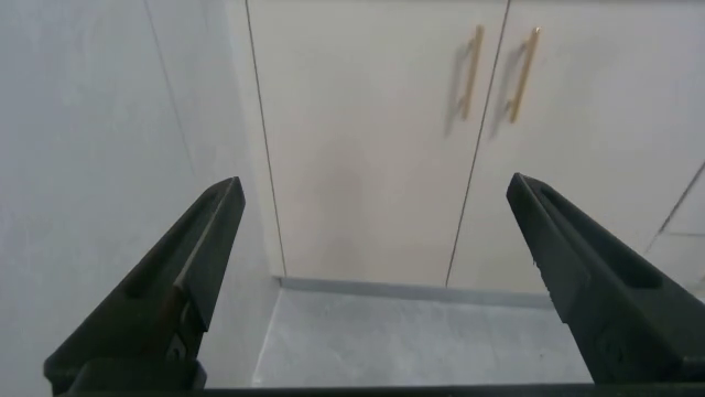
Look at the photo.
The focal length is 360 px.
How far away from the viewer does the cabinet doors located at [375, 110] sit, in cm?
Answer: 62.2 cm
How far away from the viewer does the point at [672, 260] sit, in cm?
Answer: 76.2 cm
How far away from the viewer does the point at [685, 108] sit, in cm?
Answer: 58.2 cm
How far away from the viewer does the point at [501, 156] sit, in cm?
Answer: 65.4 cm
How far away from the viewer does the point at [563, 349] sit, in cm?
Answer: 84.9 cm
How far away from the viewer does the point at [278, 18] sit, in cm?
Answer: 54.8 cm
